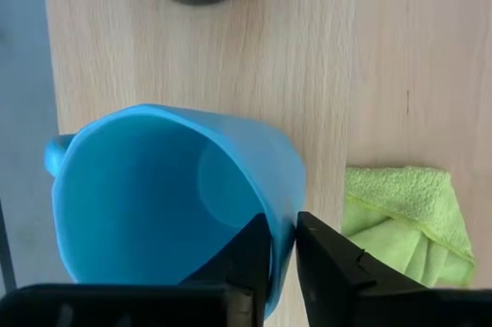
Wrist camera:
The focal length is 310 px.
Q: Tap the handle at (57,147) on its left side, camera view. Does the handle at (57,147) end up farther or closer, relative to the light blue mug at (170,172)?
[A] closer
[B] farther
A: A
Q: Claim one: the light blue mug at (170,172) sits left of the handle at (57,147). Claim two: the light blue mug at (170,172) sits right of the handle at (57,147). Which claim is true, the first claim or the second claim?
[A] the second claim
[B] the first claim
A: A
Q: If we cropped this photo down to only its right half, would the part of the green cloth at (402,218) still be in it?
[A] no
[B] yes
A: B
